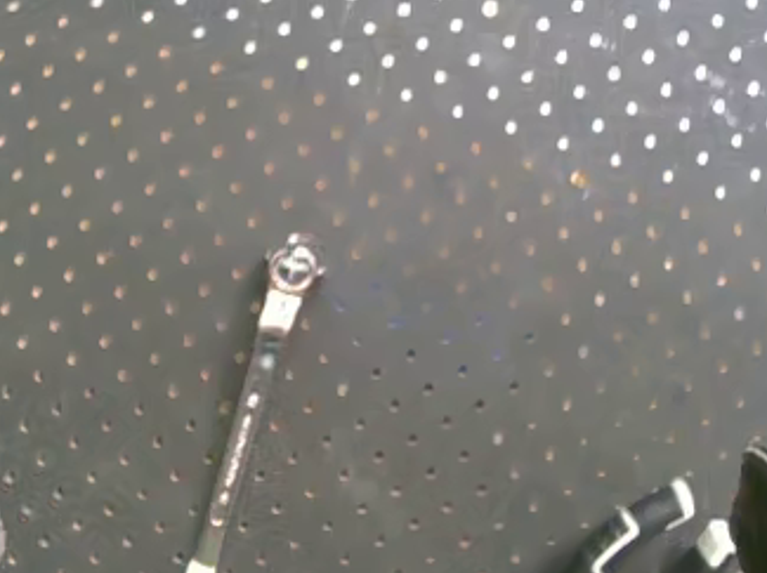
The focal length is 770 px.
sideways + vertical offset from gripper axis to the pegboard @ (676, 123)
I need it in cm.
Right by 13.5 centimeters, down by 4.5 centimeters
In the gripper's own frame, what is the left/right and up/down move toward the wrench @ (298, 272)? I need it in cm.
Left by 3.8 centimeters, down by 10.7 centimeters
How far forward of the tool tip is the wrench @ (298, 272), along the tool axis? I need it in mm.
235 millimeters
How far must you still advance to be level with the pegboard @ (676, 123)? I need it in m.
0.278 meters
